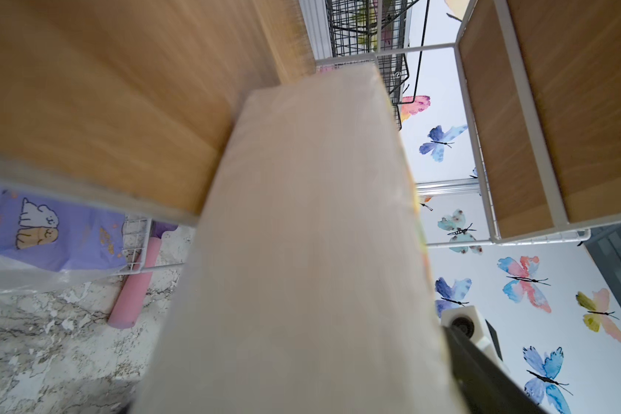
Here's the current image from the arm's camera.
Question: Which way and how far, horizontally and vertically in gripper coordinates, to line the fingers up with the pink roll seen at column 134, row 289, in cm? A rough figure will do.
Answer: Left 24 centimeters, down 14 centimeters.

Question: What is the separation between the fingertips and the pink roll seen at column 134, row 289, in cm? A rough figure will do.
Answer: About 31 centimeters.

